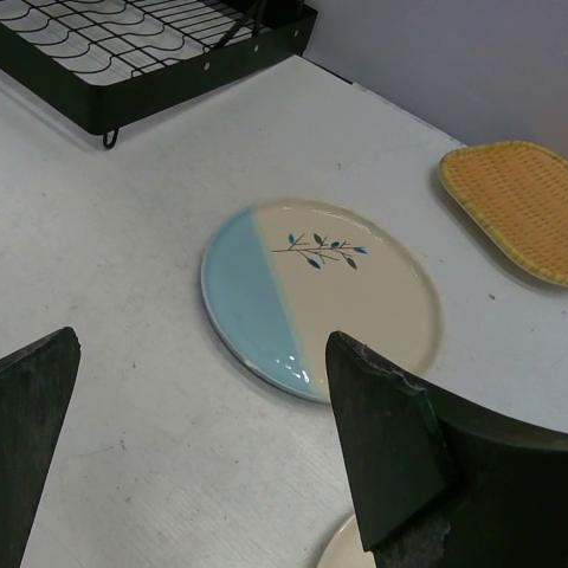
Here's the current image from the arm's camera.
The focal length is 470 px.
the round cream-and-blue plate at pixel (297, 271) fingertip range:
26.3 cm
